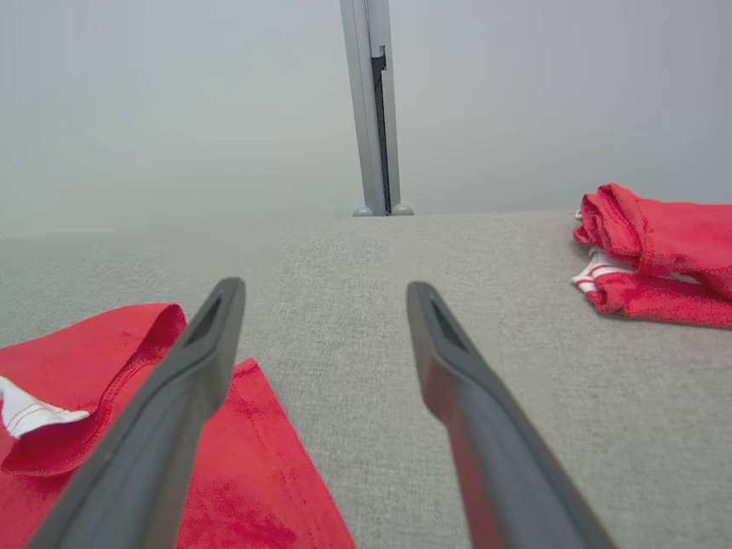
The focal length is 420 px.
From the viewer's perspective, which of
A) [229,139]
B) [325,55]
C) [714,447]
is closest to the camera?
[714,447]

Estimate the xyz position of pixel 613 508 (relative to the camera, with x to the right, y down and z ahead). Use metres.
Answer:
(0.105, 0.100, 0.185)

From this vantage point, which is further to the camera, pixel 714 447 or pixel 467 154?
pixel 467 154

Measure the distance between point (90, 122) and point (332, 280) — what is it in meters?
0.707

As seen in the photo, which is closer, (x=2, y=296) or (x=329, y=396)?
(x=329, y=396)

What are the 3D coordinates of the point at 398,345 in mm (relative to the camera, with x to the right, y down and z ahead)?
(20, 45, 272)

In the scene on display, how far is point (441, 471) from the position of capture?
0.664ft

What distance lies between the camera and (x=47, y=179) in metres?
0.842

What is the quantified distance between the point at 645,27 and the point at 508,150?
0.741ft

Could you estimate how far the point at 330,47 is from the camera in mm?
626

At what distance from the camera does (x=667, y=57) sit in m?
0.578

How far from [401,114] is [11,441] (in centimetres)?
63.5

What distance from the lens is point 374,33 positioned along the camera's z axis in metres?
0.614

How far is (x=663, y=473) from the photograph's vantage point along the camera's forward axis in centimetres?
19.5

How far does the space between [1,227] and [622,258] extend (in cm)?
126.8

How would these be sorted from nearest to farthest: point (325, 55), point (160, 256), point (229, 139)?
1. point (160, 256)
2. point (325, 55)
3. point (229, 139)

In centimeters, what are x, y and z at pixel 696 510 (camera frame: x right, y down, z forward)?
(13.9, 9.9, 18.2)

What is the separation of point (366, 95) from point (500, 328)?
0.504 meters

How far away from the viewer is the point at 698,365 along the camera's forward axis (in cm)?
24.3

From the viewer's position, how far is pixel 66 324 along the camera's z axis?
1.078ft

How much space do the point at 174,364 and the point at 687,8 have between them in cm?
73.9

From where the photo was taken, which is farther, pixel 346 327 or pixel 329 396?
pixel 346 327

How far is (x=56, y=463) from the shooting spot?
0.200 m
